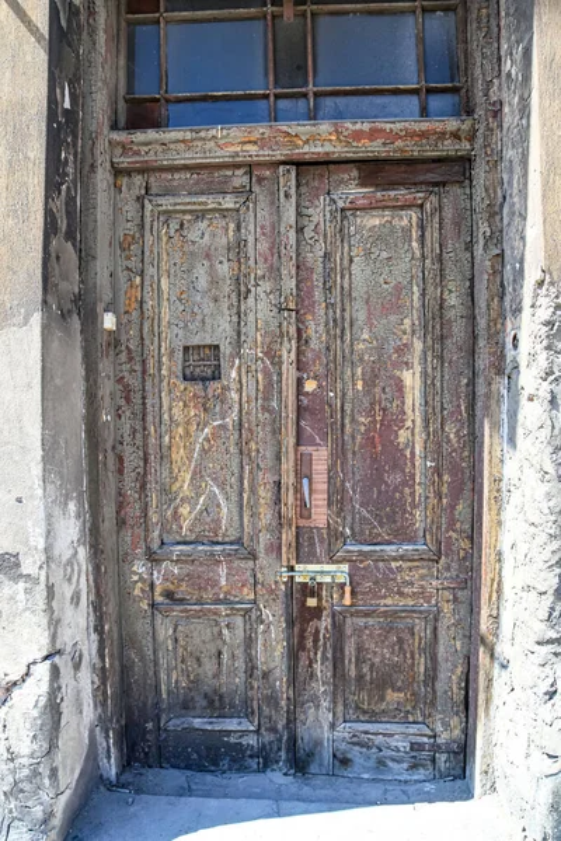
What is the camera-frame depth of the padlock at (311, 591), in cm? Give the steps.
Opposite edges: (311, 579), (311, 607)
Actual span across the line of sight ≈ 12.2 cm
Span in pixels = 607 − 579 = 28 px
Focal length ≈ 570 px
Distance from the camera = focal length × actual span ÷ span in pixels = 570 × 12.2 ÷ 28 = 248.4 cm
